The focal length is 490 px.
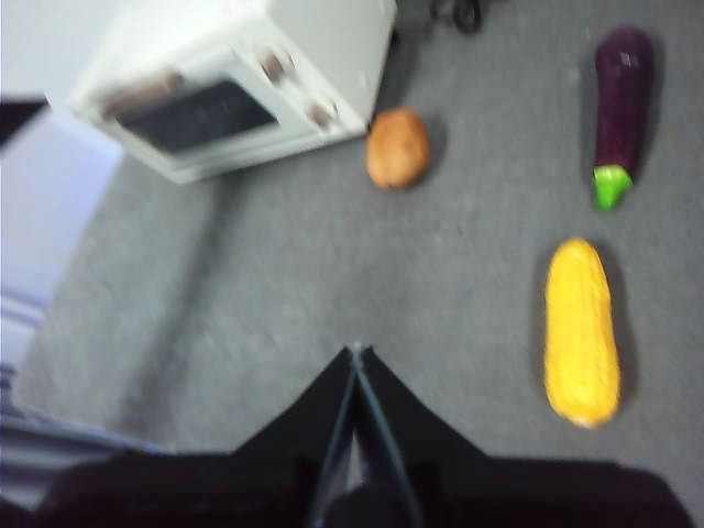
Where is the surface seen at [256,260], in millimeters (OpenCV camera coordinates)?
(-128, -2, 609)

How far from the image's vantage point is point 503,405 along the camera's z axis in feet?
1.234

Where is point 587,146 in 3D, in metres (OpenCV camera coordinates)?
(0.195, -0.099, 0.427)

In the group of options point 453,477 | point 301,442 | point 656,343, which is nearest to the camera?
point 453,477

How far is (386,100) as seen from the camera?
1.966ft

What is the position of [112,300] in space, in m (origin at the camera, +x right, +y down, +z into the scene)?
(-0.375, 0.059, 0.753)

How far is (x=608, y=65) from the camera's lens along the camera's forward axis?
0.402 m

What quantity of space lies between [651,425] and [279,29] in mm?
429

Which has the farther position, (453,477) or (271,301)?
(271,301)

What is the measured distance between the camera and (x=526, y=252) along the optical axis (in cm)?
41.8

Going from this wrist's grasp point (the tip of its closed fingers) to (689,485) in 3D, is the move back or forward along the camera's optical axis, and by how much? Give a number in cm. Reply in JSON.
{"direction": "forward", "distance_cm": 16.3}

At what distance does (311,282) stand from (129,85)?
0.303 meters

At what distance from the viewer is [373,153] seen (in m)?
0.499

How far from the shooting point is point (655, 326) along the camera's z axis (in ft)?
1.126

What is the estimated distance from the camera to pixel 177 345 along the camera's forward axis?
622 millimetres

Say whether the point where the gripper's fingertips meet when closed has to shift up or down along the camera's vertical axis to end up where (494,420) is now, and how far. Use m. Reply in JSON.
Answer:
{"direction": "down", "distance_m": 0.094}

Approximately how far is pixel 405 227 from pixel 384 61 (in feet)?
0.734

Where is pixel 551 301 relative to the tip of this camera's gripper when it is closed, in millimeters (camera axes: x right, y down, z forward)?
(135, 2, 219)

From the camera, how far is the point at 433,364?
0.420 m

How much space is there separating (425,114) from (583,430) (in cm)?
36.0

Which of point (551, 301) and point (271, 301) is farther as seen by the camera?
point (271, 301)

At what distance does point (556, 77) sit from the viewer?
1.561ft

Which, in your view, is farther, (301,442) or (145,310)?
(145,310)

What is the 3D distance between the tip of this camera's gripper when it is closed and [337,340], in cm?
35.9

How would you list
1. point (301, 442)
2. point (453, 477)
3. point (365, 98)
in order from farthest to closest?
point (365, 98)
point (301, 442)
point (453, 477)

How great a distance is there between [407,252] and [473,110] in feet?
0.549

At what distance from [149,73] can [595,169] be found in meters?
0.455
